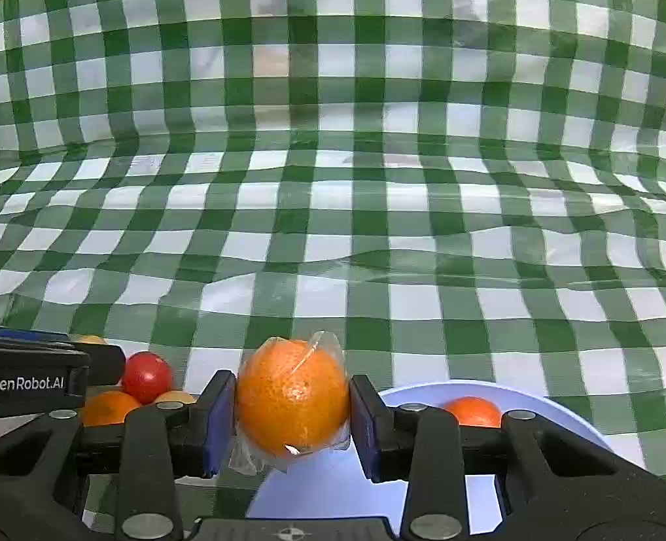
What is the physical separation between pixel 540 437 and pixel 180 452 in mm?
70

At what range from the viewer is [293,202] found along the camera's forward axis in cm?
38.9

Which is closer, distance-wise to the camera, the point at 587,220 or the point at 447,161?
the point at 587,220

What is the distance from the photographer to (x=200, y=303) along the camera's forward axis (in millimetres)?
311

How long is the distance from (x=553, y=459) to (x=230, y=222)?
12.99 inches

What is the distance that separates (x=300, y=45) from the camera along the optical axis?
411 millimetres

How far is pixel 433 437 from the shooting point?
86mm

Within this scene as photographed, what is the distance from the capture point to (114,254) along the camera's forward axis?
0.350m

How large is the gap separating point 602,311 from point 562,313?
0.110 feet

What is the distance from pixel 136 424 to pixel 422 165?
0.382 metres

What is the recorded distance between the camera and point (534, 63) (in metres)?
0.404

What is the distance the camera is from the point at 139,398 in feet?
0.817

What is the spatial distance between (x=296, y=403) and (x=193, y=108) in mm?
386

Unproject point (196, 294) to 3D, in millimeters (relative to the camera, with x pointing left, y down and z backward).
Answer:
(90, 16, -316)

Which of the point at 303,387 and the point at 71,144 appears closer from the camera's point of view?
the point at 303,387

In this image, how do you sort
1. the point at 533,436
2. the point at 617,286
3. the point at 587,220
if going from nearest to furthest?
the point at 533,436 < the point at 617,286 < the point at 587,220

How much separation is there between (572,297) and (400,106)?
235 mm

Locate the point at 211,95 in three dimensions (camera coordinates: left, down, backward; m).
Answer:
(0.113, -0.166, -0.434)

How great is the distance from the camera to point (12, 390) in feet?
0.353

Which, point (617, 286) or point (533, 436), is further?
point (617, 286)

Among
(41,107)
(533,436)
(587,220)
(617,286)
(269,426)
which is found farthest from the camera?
(41,107)

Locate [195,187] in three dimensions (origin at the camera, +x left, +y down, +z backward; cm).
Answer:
(11.8, -7.2, -40.7)

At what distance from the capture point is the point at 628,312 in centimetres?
30.3
